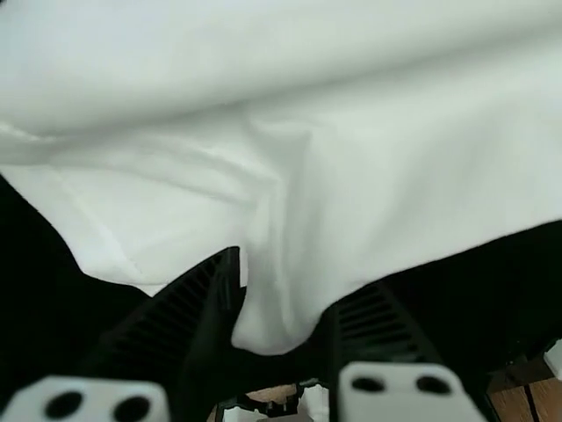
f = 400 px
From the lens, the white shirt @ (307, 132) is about 137 mm away.
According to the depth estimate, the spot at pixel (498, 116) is 136 mm from the camera.
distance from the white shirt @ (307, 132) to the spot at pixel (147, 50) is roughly 58 mm
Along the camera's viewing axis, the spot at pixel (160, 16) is 124 mm out.
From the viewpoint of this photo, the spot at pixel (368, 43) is 125 mm away.
